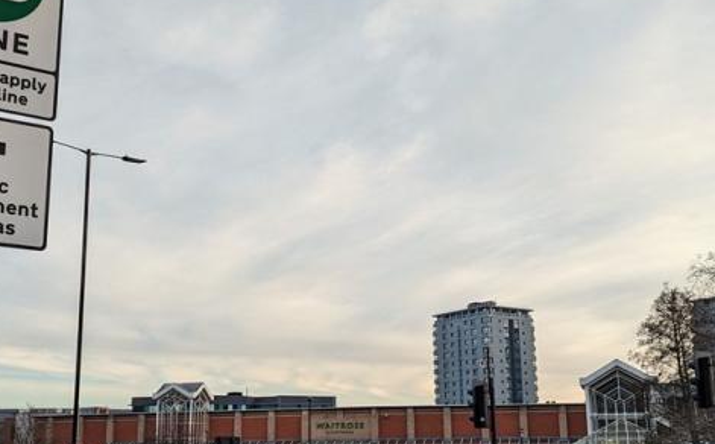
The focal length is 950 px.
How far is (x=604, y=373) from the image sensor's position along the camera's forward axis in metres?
71.8

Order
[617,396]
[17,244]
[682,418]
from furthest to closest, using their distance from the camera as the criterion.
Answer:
[617,396] → [682,418] → [17,244]

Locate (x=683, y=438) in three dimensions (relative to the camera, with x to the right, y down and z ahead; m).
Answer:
(15.20, 10.08, 44.21)

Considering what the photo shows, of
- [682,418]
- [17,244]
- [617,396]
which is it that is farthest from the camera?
[617,396]

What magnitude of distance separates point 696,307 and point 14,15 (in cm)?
4239

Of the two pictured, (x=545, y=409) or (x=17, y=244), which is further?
(x=545, y=409)

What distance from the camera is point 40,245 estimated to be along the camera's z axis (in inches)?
158

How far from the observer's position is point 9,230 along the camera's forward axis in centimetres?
400

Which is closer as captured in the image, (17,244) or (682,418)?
(17,244)

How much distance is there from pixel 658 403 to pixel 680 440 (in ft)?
8.64

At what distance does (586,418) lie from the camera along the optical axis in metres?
74.9

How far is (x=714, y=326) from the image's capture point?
41877mm

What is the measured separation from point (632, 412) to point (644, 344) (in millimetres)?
26298

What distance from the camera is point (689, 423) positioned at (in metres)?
43.1

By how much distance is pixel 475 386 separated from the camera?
73.1 ft

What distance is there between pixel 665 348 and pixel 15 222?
44929 millimetres

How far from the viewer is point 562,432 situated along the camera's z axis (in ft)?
252

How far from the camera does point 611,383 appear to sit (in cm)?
7230

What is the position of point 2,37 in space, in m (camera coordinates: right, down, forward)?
(-1.57, -0.82, 4.16)

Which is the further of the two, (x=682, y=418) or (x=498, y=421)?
(x=498, y=421)

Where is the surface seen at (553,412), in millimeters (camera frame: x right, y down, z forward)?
(16071, 15656, 77792)

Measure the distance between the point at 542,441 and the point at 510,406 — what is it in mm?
4460

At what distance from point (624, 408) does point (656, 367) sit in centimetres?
2742
